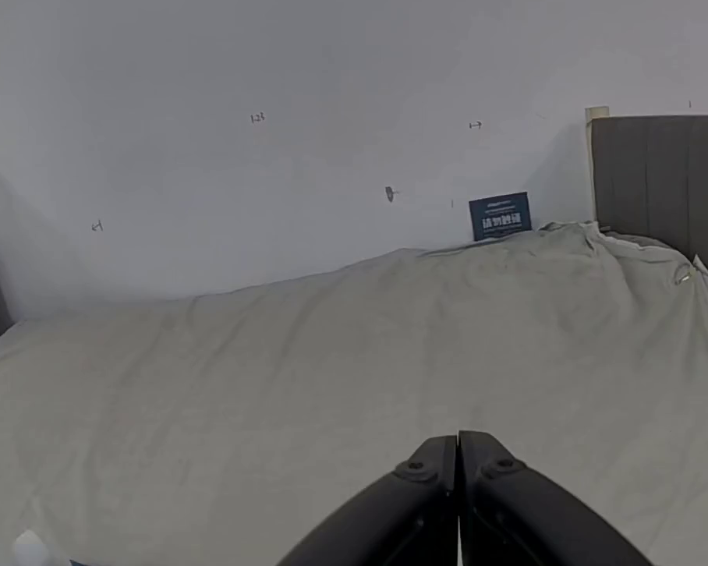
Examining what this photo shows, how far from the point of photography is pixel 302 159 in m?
1.233

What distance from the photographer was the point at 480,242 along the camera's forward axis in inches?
46.24

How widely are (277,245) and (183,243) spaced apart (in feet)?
1.018

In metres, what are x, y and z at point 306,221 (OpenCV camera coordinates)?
(-0.142, -0.177, 1.288)

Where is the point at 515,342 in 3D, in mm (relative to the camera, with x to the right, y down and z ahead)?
(237, 92, 625)

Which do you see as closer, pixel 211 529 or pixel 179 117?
pixel 211 529

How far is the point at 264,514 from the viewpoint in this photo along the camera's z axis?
44.2cm

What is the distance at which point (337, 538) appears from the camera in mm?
69

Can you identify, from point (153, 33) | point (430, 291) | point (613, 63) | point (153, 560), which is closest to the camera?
point (153, 560)

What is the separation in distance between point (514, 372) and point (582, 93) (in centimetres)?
97.0

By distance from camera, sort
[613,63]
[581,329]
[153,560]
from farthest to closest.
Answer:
[613,63], [581,329], [153,560]

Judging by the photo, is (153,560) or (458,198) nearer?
(153,560)

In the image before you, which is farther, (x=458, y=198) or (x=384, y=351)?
(x=458, y=198)

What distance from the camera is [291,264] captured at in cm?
133.2

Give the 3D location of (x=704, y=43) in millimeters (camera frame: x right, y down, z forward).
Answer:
(1097, -785, 969)

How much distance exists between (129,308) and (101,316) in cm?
9.3

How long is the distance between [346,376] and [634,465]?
421mm

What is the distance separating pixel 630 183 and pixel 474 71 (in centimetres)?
54.6

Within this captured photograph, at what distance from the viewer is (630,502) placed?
319mm

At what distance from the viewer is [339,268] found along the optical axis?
49.21 inches

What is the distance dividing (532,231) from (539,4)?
2.225 feet

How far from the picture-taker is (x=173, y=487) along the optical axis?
503mm

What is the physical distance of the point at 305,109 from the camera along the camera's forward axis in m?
1.189
